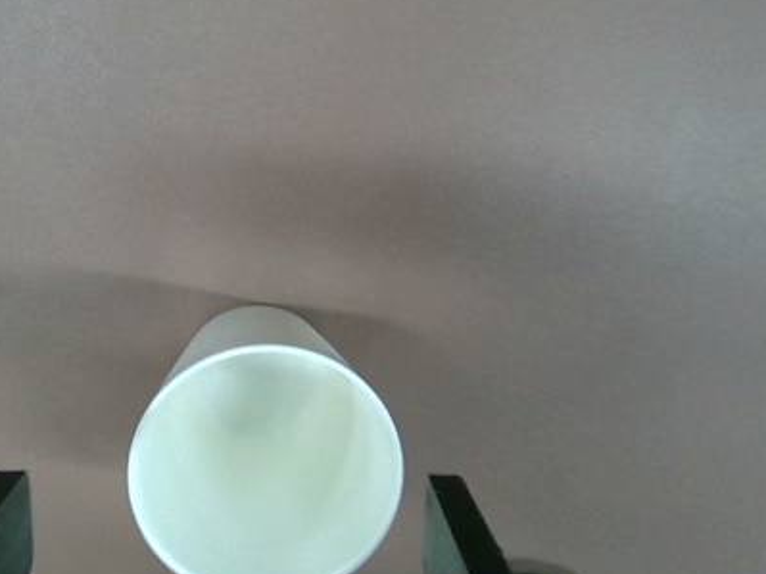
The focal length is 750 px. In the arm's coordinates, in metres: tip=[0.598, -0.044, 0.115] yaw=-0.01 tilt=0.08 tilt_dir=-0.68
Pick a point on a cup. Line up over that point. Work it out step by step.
Cup: at (281, 409)
Going straight down, the gripper lands at: (226, 360)
Gap right in the image ~ 0.020 m
Gap up in the image ~ -0.021 m
Image right, in the arm's axes = (cos(yaw), sin(yaw)) = (cos(-0.01), sin(-0.01)) = (1.000, -0.010)
Image up, in the arm's axes = (-sin(yaw), cos(yaw)) = (0.010, 1.000)
Move = gap right * image right + gap up * image up = 0.020 * (1.000, -0.010) + (-0.021) * (0.010, 1.000) = (0.020, -0.021) m
Goal = tip + move = (0.598, -0.044) + (0.020, -0.021) = (0.618, -0.065) m
Length of the move = sqrt(0.020**2 + (-0.021)**2) = 0.029 m
Lined up to begin with (within 0.02 m)? 0.029 >= 0.02, so no
